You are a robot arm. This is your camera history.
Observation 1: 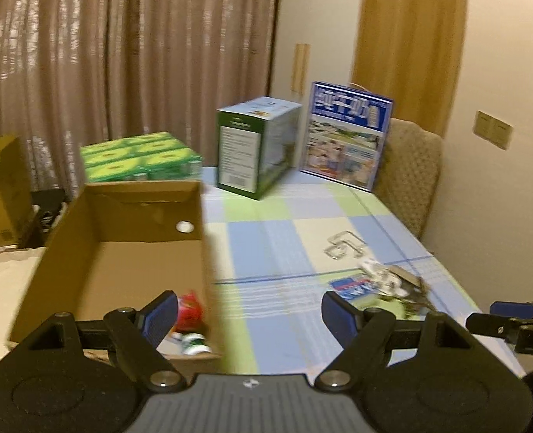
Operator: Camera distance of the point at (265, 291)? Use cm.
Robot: roughly 46.4 cm
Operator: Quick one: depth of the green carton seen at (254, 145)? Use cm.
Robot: roughly 63.9 cm
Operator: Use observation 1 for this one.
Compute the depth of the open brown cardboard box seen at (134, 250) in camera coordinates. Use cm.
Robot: roughly 49.8 cm
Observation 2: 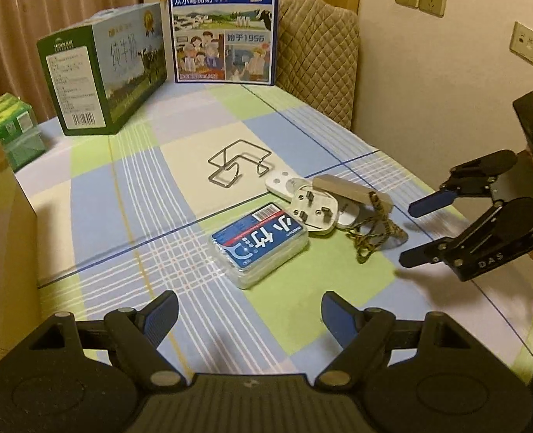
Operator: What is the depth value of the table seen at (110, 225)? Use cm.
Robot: roughly 30.1 cm
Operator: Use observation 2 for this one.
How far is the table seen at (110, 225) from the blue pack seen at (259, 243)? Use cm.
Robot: roughly 17.8 cm
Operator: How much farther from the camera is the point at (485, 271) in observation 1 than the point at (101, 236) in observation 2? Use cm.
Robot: 55.5 cm
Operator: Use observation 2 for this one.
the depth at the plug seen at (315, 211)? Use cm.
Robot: roughly 29.8 cm
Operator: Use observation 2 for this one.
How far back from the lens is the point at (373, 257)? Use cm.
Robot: roughly 29.2 cm
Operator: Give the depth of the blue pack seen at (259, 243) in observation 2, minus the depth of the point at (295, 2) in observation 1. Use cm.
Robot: -82.0 cm
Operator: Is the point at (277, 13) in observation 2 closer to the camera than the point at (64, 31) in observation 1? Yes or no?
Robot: yes
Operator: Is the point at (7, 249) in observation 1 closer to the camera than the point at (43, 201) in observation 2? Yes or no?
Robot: no
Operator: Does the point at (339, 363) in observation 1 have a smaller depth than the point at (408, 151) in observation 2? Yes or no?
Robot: yes
